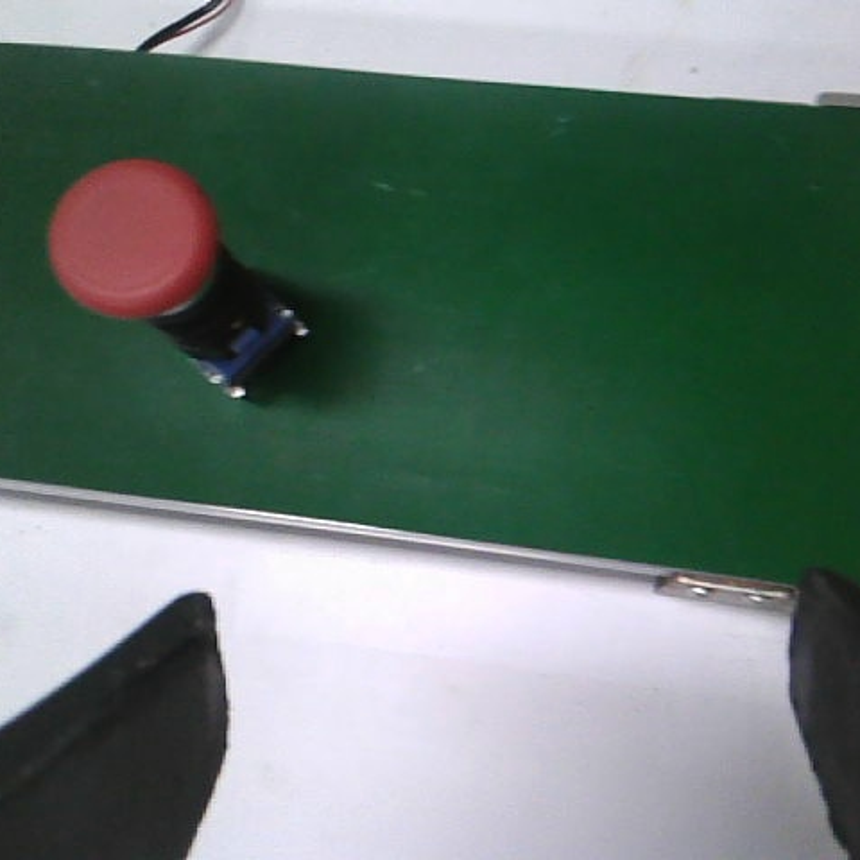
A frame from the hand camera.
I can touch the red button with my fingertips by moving 8 cm left, 4 cm up and 10 cm forward.
